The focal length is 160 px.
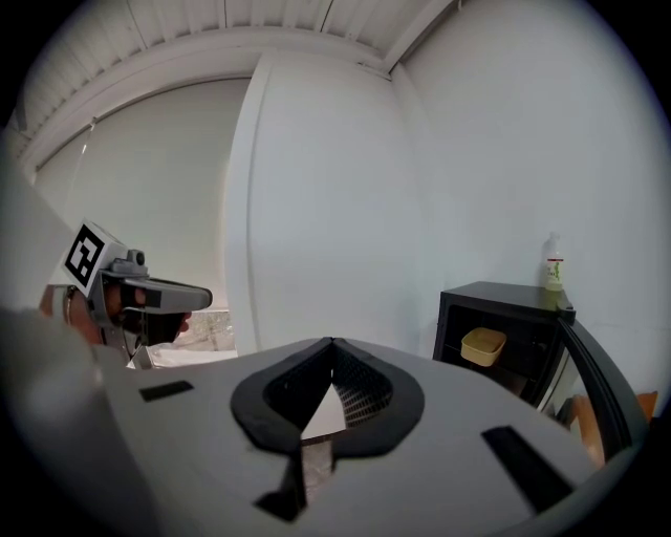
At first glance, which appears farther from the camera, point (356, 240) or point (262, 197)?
point (356, 240)

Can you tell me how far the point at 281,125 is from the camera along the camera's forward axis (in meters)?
0.592

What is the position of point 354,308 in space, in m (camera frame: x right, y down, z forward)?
(0.087, 0.209, 0.719)

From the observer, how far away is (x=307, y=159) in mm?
639

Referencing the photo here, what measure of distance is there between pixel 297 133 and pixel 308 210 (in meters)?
0.399

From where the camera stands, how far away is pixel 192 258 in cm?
63.8

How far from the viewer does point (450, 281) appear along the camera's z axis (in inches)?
28.05

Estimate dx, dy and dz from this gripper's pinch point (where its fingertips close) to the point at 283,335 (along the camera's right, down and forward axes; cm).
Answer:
(-21.5, 24.7, 51.1)

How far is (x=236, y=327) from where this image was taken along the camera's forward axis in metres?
0.549

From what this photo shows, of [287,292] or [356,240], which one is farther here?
[356,240]

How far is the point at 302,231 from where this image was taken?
640mm

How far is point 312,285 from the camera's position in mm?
657

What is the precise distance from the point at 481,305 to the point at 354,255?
515mm

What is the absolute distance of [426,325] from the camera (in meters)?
0.823

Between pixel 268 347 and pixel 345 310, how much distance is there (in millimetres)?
372

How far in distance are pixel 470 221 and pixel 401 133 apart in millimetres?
713

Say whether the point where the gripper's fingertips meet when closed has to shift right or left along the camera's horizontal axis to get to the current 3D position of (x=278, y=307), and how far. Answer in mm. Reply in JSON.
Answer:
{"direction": "left", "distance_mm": 228}

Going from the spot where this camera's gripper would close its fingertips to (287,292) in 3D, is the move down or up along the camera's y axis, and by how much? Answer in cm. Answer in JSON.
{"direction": "down", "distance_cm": 6.1}

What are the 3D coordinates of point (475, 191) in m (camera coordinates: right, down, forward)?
(0.654, -0.341, 0.563)

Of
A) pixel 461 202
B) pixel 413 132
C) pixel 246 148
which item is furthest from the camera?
pixel 413 132

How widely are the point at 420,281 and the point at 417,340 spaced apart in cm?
36.9

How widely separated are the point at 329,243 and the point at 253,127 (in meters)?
0.664

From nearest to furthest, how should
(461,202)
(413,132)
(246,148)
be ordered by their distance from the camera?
(246,148)
(461,202)
(413,132)

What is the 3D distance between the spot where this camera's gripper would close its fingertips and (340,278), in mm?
589

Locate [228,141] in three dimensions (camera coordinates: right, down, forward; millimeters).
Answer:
(-622, -708, 668)

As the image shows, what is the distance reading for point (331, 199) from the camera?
2.224 feet
